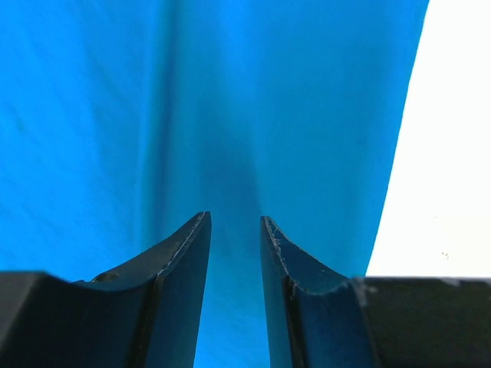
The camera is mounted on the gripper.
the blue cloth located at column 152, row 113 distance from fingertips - 0.069 meters
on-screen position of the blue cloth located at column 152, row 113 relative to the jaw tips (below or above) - above
